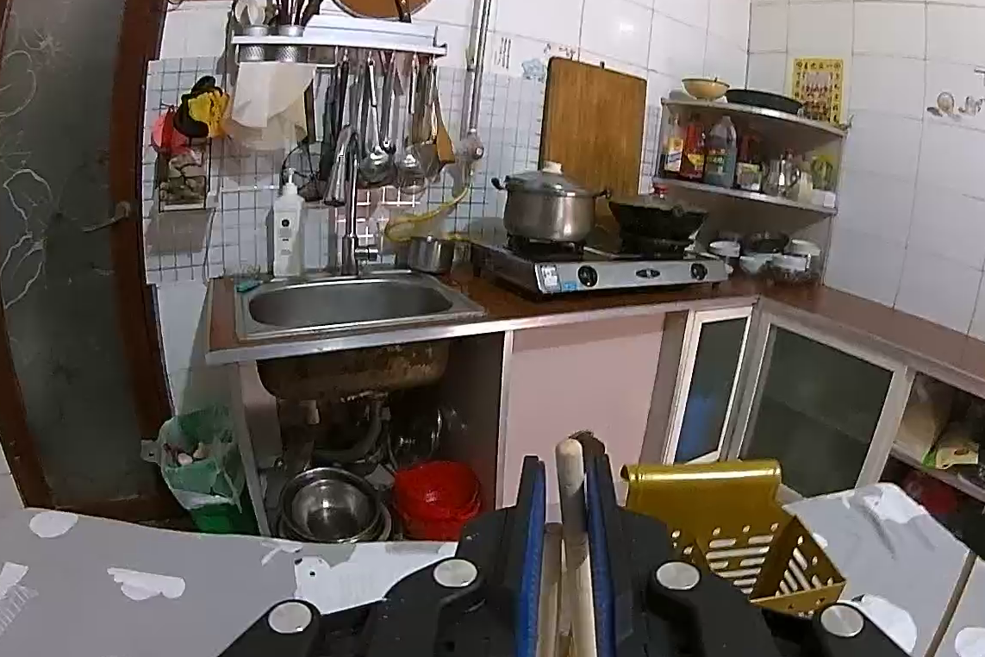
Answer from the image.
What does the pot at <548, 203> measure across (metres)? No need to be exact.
about 0.23 metres

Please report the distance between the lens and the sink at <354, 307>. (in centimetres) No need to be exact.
about 109 centimetres

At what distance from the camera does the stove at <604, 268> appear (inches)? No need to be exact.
about 51 inches

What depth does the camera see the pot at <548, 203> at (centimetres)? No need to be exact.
about 130 centimetres

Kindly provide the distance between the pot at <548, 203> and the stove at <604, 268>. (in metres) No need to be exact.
about 0.21 metres

